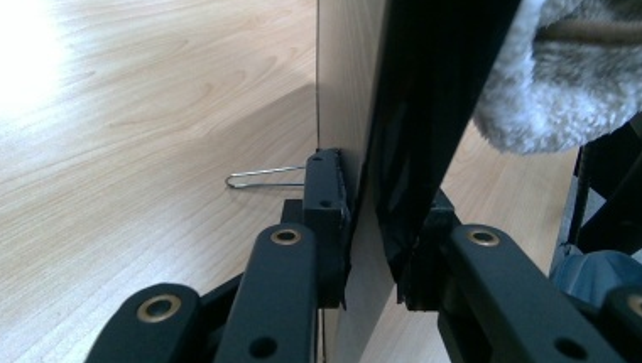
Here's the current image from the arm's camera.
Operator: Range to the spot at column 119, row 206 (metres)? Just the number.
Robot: 0.245
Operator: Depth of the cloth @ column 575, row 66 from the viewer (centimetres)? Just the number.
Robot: 11.5
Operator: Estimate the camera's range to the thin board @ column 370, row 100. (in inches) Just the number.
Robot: 2.3
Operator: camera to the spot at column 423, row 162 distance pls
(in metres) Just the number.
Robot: 0.063
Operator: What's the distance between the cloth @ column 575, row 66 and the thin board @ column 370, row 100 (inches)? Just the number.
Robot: 3.7
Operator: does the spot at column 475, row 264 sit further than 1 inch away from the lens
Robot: yep
